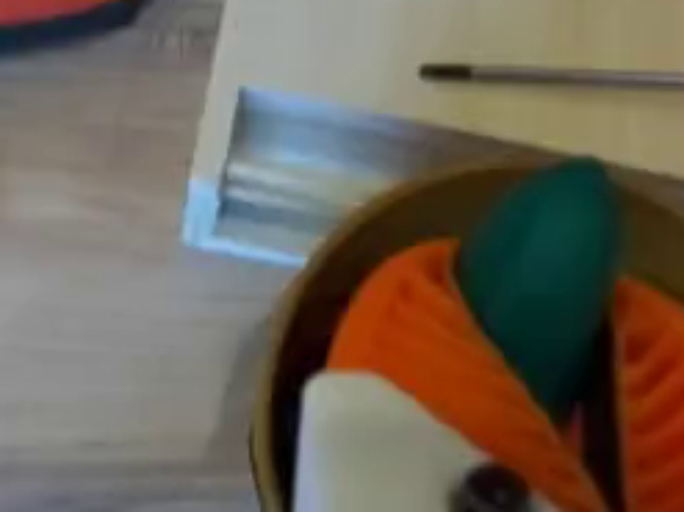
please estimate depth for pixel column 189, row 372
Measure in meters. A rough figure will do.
The depth is 0.33 m.
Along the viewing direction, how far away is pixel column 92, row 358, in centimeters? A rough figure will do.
The camera is 32 cm from pixel column 92, row 358.
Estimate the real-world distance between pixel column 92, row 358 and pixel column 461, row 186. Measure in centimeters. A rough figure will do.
Somewhere around 13 cm.
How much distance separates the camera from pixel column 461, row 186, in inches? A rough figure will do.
11 in or so.
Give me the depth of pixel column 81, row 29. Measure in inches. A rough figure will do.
Roughly 15 in.
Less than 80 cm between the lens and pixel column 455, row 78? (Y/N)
Y.
